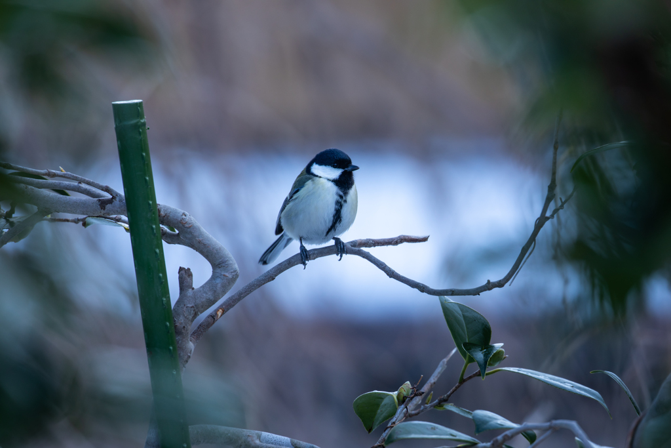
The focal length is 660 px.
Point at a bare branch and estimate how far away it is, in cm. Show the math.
Pixel: (285, 267)
Endpoints: (191, 336), (428, 237)
Apparent size = √((428 - 191)² + (336 - 237)²) = 257 px
Physical size ≈ 23.2 cm
Depth = focal length × physical size / apparent size = 660 × 23.2 / 257 = 59.6 cm
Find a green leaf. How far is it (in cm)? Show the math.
Pixel: (557, 384)
Endpoints: (490, 370), (603, 398)
Apparent size = √((603 - 490)² + (398 - 370)²) = 116 px
Physical size ≈ 9.2 cm
Depth = focal length × physical size / apparent size = 660 × 9.2 / 116 = 52.3 cm
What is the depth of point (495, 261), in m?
0.393
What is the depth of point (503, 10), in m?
0.363
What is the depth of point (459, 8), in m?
0.355
